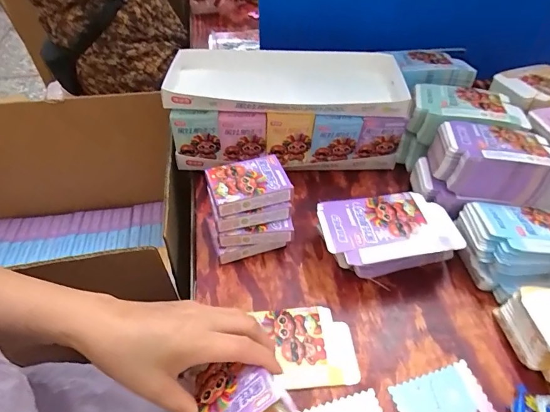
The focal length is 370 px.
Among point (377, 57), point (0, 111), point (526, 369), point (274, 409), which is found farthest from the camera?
point (0, 111)

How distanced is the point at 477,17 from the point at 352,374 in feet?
1.61

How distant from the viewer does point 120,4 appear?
812 millimetres

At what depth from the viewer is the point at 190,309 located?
0.32 metres

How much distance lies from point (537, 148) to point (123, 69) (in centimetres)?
81.9

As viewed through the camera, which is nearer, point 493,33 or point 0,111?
point 493,33

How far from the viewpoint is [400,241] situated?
41.1 cm

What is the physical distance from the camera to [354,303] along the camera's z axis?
0.43 metres

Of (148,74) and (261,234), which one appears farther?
(148,74)

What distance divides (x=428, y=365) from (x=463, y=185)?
220mm

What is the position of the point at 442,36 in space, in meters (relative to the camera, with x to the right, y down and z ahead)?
(0.262, -0.266, 0.581)

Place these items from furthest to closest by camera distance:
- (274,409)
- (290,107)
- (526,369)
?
(290,107), (526,369), (274,409)

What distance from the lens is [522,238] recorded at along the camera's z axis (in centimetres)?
41.2

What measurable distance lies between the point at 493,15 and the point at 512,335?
0.42 m

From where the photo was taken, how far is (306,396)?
0.36 meters

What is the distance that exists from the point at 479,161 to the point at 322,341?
10.91 inches

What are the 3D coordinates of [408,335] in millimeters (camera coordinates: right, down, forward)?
(145, 141, 405)

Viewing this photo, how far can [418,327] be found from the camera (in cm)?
41.0

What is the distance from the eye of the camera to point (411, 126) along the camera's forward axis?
55.1 cm

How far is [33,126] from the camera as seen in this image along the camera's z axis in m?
0.83

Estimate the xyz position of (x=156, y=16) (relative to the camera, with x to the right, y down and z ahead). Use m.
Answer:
(-0.281, -0.450, 0.882)

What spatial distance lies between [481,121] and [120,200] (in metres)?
0.79

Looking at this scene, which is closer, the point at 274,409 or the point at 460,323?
the point at 274,409
